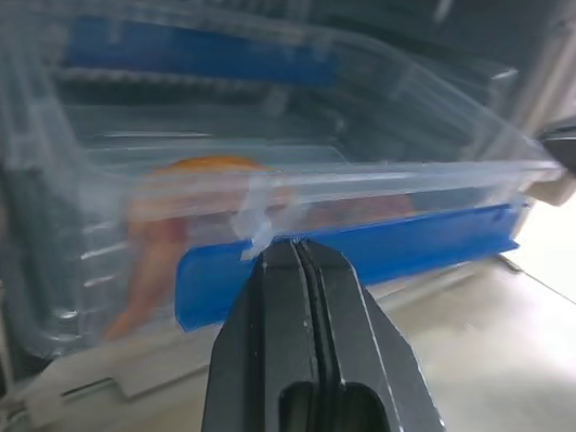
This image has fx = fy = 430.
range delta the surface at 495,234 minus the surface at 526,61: -5.1 cm
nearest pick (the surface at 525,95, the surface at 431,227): the surface at 431,227
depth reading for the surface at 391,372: 6.2 cm
